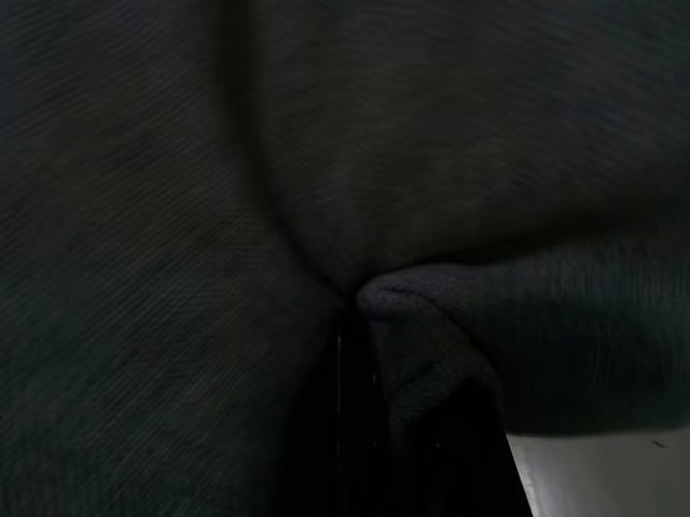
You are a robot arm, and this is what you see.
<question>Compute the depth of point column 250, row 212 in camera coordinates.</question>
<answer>about 6.9 cm</answer>
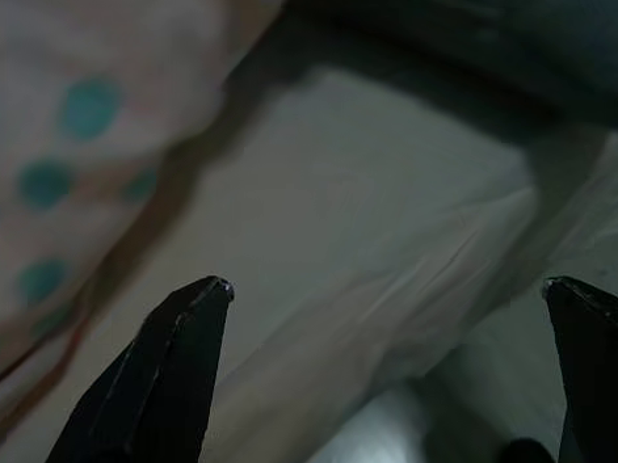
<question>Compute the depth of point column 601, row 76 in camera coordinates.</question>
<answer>about 22.1 cm</answer>
